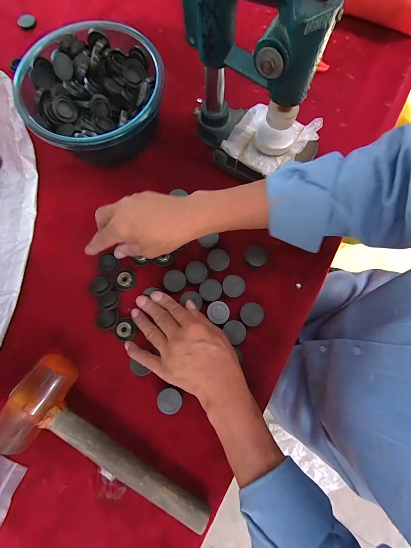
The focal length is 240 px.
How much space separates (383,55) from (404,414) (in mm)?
573

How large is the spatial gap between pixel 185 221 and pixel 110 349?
21.3cm

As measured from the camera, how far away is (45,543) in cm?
28.9

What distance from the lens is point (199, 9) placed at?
0.814 ft

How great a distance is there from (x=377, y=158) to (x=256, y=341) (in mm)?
249

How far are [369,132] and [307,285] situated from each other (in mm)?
288

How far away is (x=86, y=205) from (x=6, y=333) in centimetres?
21.2

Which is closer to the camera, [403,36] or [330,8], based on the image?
[330,8]

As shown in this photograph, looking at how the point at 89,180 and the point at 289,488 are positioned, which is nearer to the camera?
the point at 289,488

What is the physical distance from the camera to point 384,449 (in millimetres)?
207

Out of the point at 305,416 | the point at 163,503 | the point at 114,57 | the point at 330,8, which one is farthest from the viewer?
the point at 305,416

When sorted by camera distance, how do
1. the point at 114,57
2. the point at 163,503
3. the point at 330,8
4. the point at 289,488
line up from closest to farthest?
the point at 330,8 → the point at 289,488 → the point at 163,503 → the point at 114,57

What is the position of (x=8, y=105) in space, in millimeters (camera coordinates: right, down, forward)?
(-293, -250, 362)

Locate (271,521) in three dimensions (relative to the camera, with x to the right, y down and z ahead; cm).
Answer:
(6.0, 22.5, 22.1)

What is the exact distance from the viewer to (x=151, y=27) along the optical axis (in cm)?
46.3

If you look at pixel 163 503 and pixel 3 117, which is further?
pixel 3 117

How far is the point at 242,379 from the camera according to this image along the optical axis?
0.902 feet

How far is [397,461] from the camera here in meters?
0.190

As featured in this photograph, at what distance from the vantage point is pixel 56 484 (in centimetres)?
30.5

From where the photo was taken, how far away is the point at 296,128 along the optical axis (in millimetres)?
374

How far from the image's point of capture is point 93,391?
32.4 centimetres

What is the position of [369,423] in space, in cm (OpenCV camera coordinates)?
(15.9, 14.5, 23.6)

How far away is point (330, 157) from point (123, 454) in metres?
0.419
